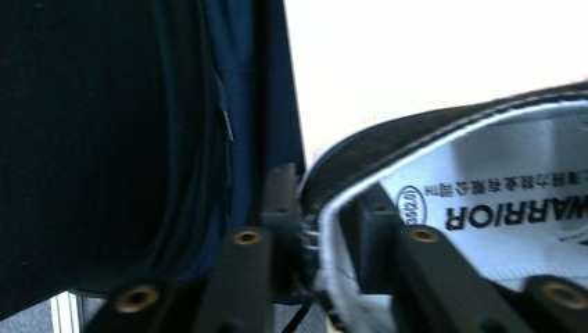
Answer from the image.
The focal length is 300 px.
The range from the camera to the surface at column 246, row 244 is 7.0cm.
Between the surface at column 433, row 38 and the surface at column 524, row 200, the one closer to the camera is the surface at column 524, row 200.
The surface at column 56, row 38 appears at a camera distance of 11.4cm.
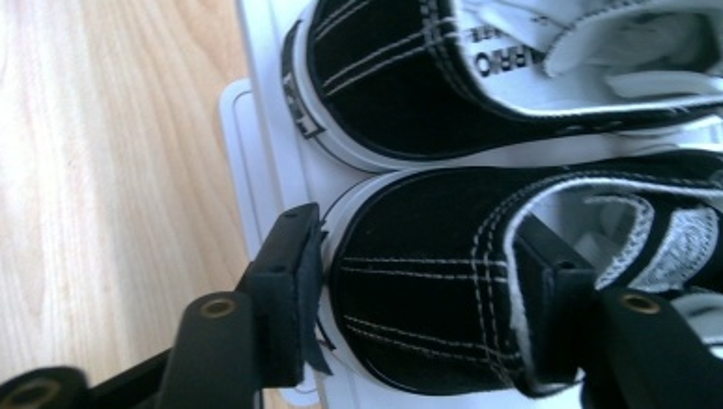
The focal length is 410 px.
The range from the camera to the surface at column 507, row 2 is 14.8cm.
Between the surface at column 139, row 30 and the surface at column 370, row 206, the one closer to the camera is the surface at column 370, row 206.
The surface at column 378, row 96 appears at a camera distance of 11.1cm.
